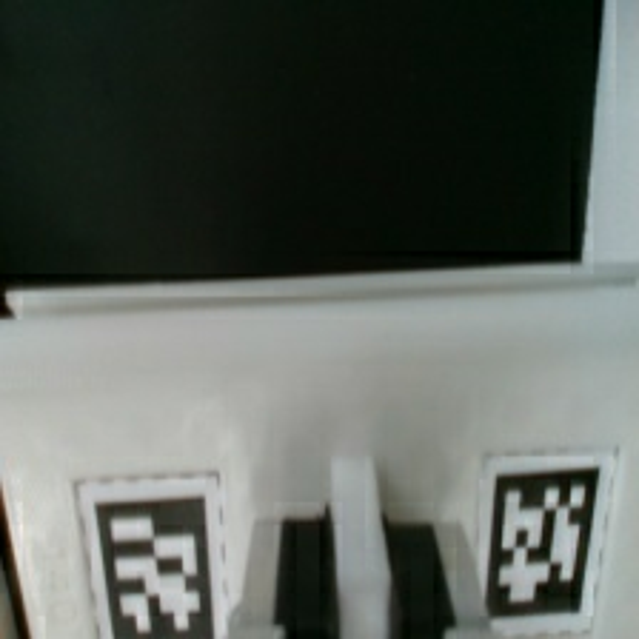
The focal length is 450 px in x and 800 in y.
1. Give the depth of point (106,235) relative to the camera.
130mm.
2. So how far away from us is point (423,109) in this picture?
116mm.
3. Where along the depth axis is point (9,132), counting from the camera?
126mm.
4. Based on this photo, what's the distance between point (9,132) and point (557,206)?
150mm.
